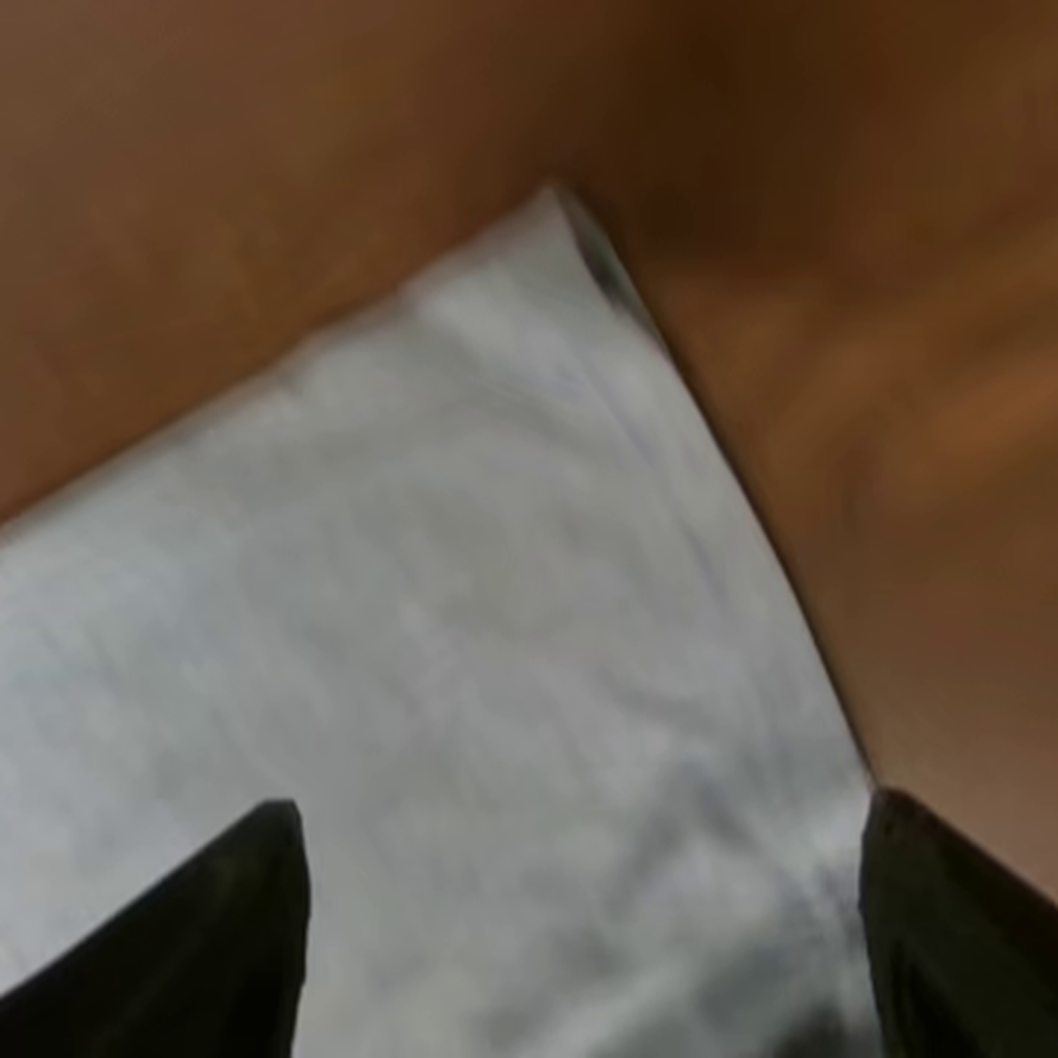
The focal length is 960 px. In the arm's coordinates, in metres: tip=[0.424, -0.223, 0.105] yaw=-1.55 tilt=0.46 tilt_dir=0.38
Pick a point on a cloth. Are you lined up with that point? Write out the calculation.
Cloth: at (404, 606)
Where the gripper would land: (668, 687)
Offset right in the image ≈ -0.060 m
Offset up in the image ≈ 0.016 m
Image right, in the arm's axes = (cos(yaw), sin(yaw)) = (cos(-1.55), sin(-1.55)) = (0.021, -1.000)
Image up, in the arm's axes = (-sin(yaw), cos(yaw)) = (1.000, 0.021)
Move = offset right × image right + offset up × image up = -0.060 × (0.021, -1.000) + 0.016 × (1.000, 0.021) = (0.015, 0.060) m
New position = tip + move = (0.424, -0.223) + (0.015, 0.060) = (0.439, -0.163) m
Length of the move = √(0.015² + 0.060²) = 0.062 m
Lined up (within 0.02 m)? 0.062 ≥ 0.02, so no
